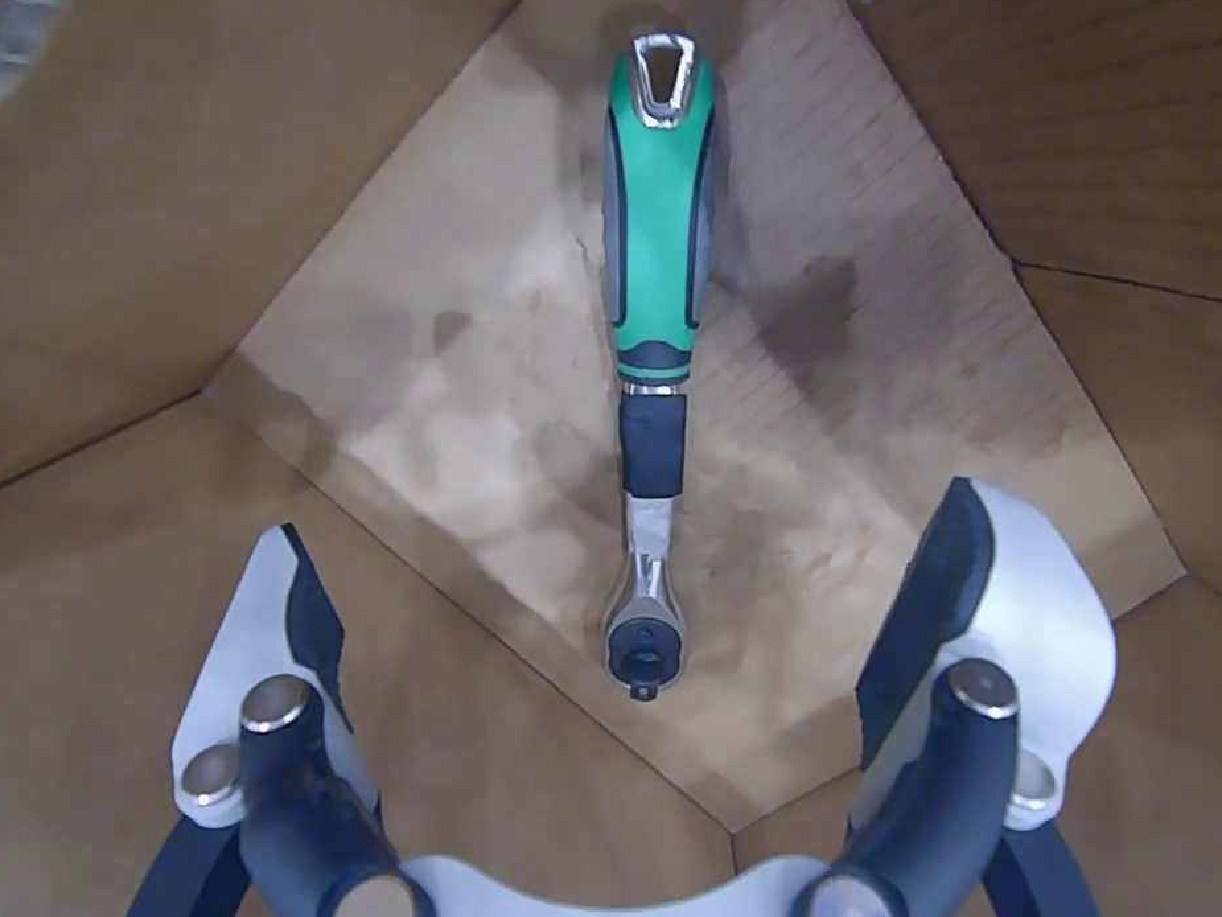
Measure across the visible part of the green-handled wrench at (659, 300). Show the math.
True span ~ 20.1 cm
Opposite edges: (659, 33), (659, 689)
Apparent span = 689 - 33 = 656 px
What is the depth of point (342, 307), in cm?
20.0
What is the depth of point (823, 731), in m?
0.268
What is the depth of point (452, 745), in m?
0.201
